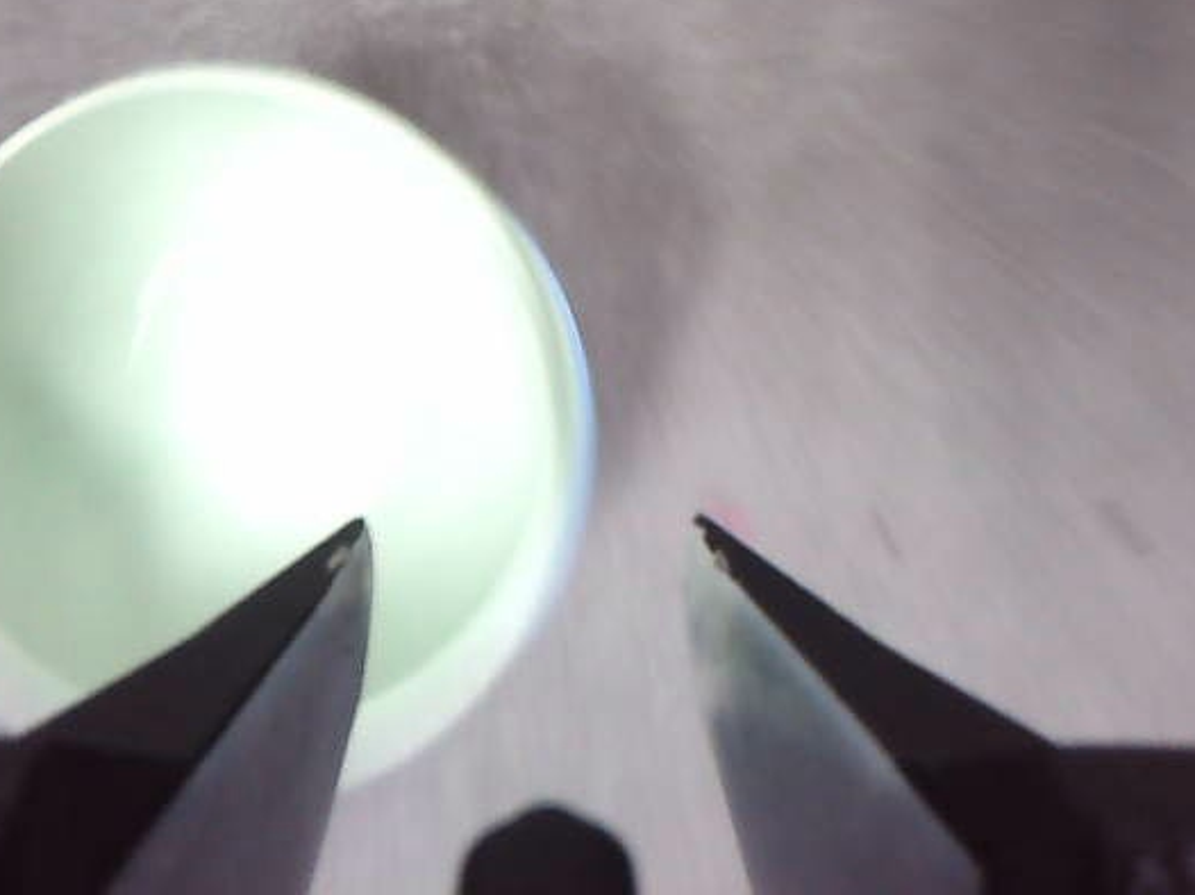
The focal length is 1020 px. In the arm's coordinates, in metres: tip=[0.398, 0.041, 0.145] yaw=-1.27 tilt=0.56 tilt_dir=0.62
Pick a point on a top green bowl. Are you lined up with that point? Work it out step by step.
Top green bowl: pixel (241, 382)
Going straight down, the gripper lands at: (625, 530)
Gap right in the picture ≈ -0.098 m
Gap up in the picture ≈ 0.037 m
Picture right, in the arm's axes = (cos(yaw), sin(yaw)) = (cos(-1.27), sin(-1.27)) = (0.296, -0.955)
Picture up, in the arm's axes = (-sin(yaw), cos(yaw)) = (0.955, 0.296)
Move = gap right * picture right + gap up * picture up = -0.098 * (0.296, -0.955) + 0.037 * (0.955, 0.296) = (0.006, 0.105) m
New position = tip + move = (0.398, 0.041) + (0.006, 0.105) = (0.404, 0.146) m
Distance to move = sqrt(0.006^2 + 0.105^2) = 0.105 m
Lined up (within 0.02 m)? 0.105 >= 0.02, so no
